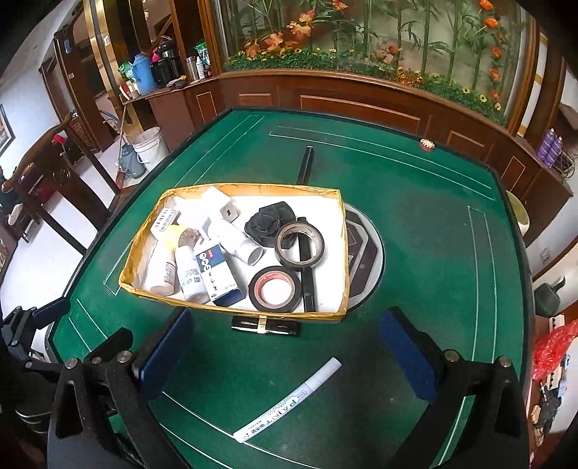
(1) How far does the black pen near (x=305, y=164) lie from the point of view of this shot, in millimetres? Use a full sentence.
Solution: The estimated depth of the black pen near (x=305, y=164) from the camera is 389 mm.
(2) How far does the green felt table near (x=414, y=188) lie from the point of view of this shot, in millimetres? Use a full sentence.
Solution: The estimated depth of the green felt table near (x=414, y=188) from the camera is 357 mm.
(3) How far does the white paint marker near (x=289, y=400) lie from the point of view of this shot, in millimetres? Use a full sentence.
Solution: The estimated depth of the white paint marker near (x=289, y=400) from the camera is 193 mm.
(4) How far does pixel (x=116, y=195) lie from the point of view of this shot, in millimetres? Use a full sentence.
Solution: The estimated depth of pixel (x=116, y=195) from the camera is 844 mm.
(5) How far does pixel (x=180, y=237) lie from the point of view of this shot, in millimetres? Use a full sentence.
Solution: The estimated depth of pixel (x=180, y=237) from the camera is 280 mm.
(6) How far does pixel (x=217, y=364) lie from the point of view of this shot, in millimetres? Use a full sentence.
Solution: The estimated depth of pixel (x=217, y=364) from the camera is 220 mm.
